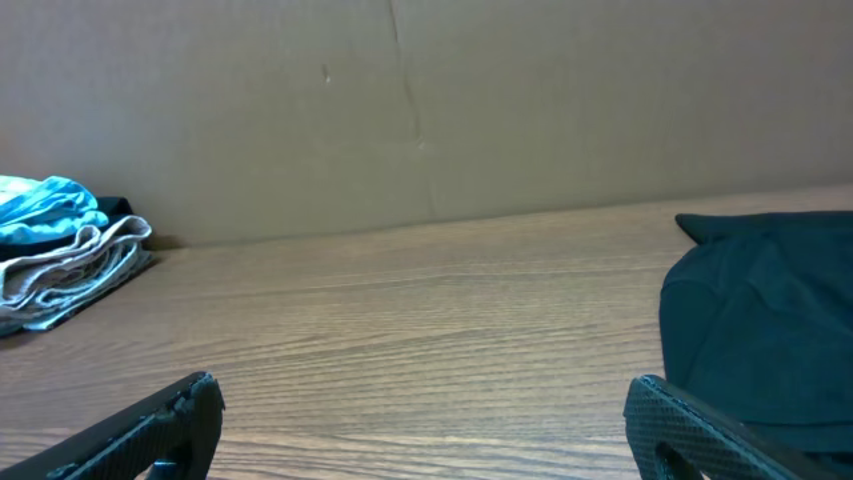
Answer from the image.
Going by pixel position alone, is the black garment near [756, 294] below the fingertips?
no
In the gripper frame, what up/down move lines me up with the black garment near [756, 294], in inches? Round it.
5 inches down
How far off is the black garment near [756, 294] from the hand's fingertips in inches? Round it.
15 inches
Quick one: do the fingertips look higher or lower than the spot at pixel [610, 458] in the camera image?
higher
